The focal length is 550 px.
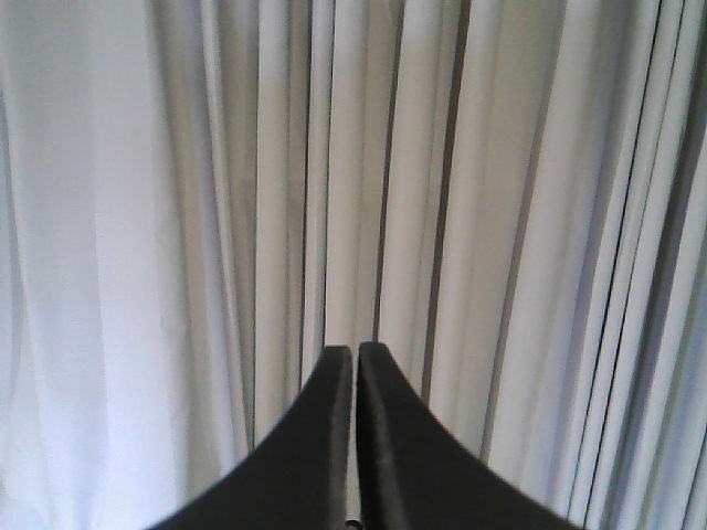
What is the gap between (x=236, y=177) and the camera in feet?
2.676

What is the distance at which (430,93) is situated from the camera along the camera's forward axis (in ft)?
2.413

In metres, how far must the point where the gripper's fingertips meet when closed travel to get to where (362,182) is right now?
0.658

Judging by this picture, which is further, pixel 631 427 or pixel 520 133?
pixel 631 427

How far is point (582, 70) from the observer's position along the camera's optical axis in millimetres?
716

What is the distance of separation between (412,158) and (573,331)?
37.6cm

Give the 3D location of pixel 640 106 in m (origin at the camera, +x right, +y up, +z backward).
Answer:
(0.368, 0.182, -0.707)

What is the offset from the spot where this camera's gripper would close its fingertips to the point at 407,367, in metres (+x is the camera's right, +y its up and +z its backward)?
(0.085, -0.164, -0.759)

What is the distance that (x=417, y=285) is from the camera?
82.6cm

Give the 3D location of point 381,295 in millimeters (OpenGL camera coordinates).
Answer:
(42, -74, -843)

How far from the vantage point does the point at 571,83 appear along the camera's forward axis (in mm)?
722

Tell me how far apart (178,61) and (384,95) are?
0.281 m

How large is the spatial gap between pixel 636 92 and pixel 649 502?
0.667 metres

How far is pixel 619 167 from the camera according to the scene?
737mm

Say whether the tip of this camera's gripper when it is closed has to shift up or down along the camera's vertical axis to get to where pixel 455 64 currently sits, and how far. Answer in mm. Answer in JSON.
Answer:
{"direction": "up", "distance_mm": 275}

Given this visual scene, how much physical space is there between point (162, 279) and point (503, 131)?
0.526 meters

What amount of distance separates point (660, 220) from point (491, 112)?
0.913ft

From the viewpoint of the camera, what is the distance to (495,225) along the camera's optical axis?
2.605ft

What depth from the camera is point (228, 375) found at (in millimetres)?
899

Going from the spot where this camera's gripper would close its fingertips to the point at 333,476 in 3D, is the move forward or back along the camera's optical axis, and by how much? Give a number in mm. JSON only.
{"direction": "back", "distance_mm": 52}

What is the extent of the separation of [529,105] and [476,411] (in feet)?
1.667

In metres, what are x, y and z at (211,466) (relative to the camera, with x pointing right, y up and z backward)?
(-0.237, -0.365, -0.910)

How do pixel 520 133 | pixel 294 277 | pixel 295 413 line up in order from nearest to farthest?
1. pixel 295 413
2. pixel 520 133
3. pixel 294 277

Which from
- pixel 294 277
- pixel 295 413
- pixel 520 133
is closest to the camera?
pixel 295 413

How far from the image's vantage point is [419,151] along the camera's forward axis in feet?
2.527

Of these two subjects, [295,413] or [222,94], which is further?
[222,94]

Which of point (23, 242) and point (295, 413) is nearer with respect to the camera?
point (295, 413)
